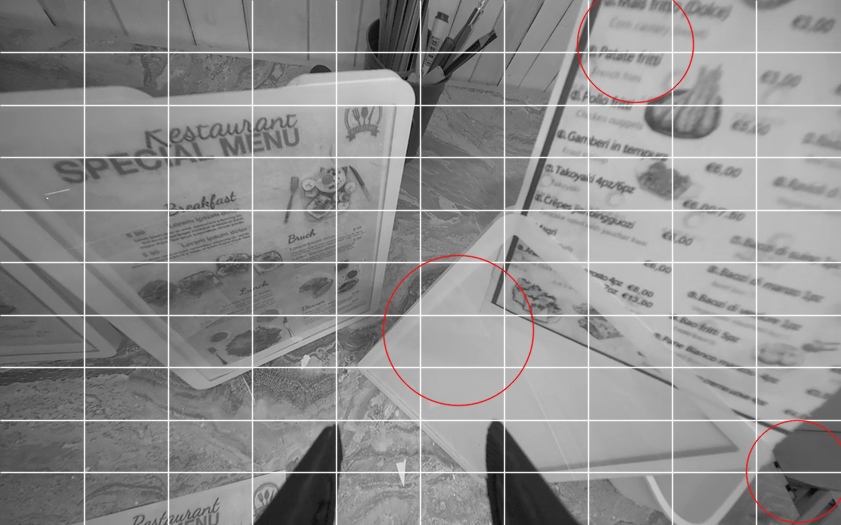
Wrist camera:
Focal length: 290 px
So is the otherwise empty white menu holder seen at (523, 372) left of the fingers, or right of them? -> right
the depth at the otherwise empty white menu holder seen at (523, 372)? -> 18.2 centimetres
